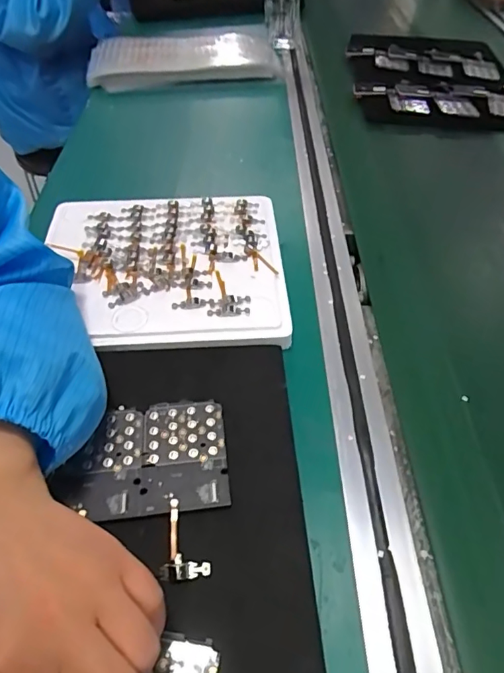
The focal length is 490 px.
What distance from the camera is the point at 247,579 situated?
0.279 metres

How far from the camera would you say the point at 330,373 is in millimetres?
392

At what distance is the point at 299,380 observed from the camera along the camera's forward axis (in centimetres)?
38.4

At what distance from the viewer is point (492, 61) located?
2.688 feet

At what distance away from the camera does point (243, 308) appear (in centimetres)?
41.0

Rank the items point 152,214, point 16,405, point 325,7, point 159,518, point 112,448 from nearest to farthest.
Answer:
point 16,405 → point 159,518 → point 112,448 → point 152,214 → point 325,7

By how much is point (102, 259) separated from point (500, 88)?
683 mm

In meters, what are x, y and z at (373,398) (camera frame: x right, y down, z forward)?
(0.094, 0.048, 0.379)

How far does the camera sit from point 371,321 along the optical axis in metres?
0.432

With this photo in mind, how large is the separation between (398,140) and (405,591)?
603 mm

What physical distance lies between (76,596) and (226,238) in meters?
0.337

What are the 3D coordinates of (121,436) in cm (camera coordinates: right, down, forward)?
(-8.9, 6.8, 33.5)

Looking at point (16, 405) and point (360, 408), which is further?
point (360, 408)

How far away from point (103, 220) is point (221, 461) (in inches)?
11.42

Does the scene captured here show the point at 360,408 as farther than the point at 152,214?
No

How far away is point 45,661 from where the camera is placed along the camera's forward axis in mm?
203

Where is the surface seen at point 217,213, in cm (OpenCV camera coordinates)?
(-3.5, -12.8, 51.0)

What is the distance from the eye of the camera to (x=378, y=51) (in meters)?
0.840

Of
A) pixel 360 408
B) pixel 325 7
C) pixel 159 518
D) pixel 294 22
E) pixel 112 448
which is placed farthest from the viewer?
pixel 325 7

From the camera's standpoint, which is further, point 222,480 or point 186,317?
point 186,317

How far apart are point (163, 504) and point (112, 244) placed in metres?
0.266

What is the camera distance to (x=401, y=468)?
1.117 ft

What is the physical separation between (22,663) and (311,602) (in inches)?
5.84
